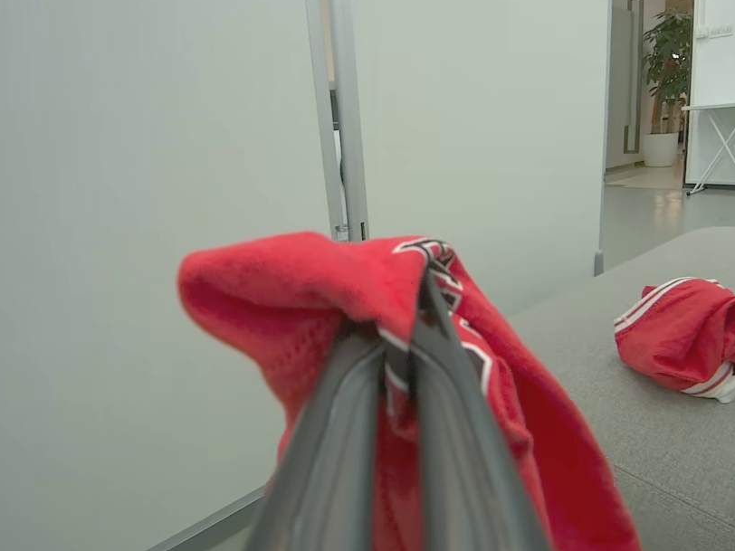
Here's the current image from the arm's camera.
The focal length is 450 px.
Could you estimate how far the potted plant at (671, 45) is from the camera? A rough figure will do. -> It's roughly 149 in from the lens.
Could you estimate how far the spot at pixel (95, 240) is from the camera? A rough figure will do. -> It's roughly 22 in from the lens.
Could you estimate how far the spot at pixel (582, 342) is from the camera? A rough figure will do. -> It's roughly 23 in from the lens.
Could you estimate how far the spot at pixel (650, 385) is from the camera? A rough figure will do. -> It's roughly 19 in from the lens.
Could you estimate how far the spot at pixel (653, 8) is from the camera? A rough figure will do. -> It's roughly 152 in from the lens.
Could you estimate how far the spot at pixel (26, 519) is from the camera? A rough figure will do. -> It's roughly 22 in from the lens.
